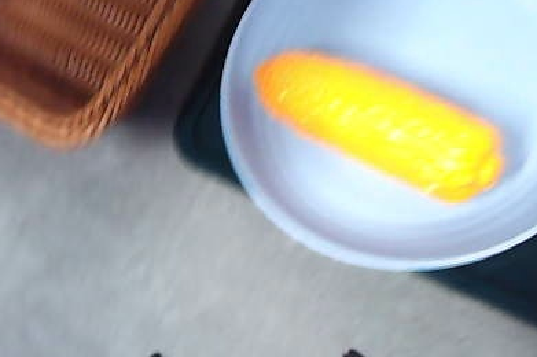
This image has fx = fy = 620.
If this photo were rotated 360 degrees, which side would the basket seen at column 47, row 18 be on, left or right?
left
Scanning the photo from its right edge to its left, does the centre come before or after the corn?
after
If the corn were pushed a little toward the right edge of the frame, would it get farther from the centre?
yes
